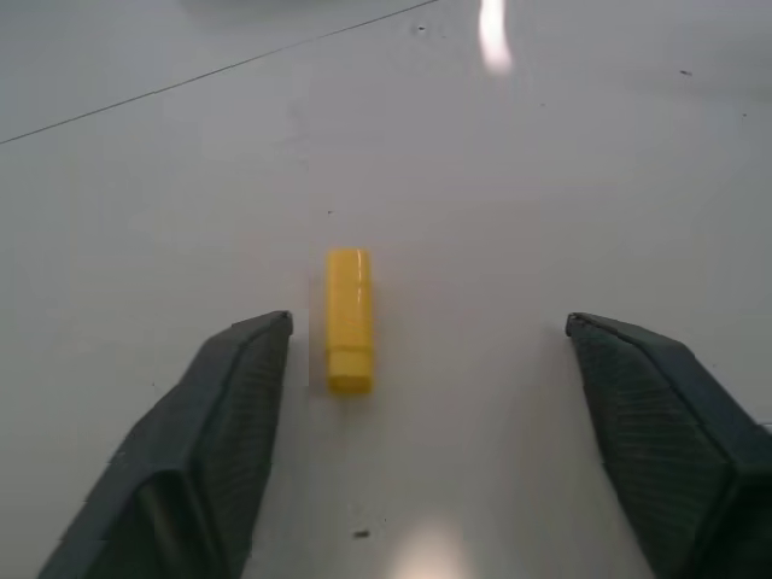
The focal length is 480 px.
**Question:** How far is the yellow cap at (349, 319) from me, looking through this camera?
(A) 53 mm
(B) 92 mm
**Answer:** (B)

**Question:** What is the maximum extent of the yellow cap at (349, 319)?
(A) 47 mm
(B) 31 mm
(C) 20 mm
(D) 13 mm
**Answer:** (B)

